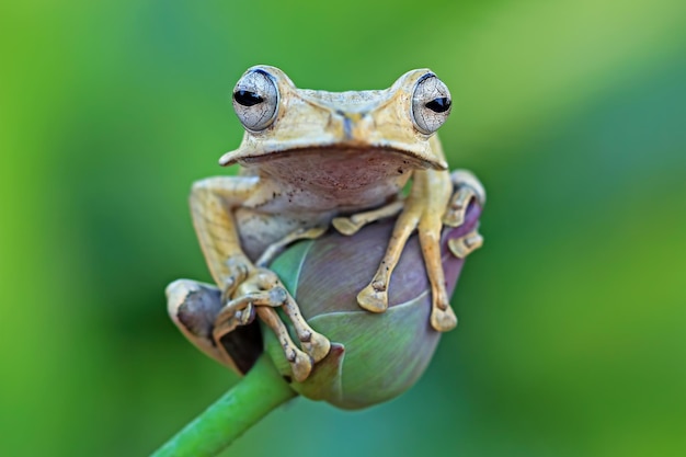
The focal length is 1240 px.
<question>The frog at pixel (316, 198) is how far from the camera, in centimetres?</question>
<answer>19</answer>
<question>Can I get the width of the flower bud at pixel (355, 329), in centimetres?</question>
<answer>4</answer>
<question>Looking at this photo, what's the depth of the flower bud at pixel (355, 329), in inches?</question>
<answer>7</answer>
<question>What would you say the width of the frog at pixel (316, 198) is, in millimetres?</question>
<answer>47</answer>
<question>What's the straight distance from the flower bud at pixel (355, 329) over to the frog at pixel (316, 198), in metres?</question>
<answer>0.02</answer>
